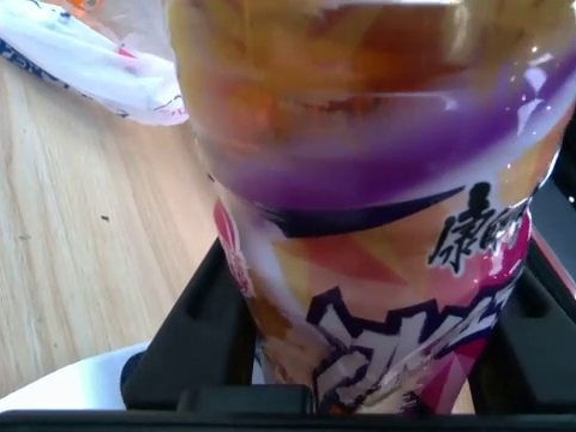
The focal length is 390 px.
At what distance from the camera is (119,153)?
32.8cm

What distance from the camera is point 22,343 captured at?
0.170 metres

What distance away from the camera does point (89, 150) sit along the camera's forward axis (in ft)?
0.951

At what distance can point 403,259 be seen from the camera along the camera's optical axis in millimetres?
60

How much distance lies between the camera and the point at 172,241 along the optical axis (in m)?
0.324

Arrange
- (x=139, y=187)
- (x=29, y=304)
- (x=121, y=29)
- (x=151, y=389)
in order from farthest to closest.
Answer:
1. (x=121, y=29)
2. (x=139, y=187)
3. (x=29, y=304)
4. (x=151, y=389)

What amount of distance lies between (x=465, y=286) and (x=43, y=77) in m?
0.310

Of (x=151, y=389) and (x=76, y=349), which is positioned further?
(x=76, y=349)

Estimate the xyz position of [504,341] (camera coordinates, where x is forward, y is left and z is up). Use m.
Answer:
(0.070, -0.041, -0.024)

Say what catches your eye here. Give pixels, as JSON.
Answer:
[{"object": "bottle", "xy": [385, 205]}]

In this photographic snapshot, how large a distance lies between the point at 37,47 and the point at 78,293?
15.2 centimetres

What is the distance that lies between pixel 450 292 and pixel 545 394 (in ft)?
0.072

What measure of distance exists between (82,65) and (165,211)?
126 mm

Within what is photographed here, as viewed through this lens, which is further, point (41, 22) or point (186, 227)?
point (186, 227)

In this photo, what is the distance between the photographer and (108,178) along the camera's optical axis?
294 millimetres

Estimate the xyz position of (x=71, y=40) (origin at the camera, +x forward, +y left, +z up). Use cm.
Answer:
(25.1, 13.3, 10.8)

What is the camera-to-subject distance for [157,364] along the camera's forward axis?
0.228 ft

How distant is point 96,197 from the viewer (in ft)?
0.881
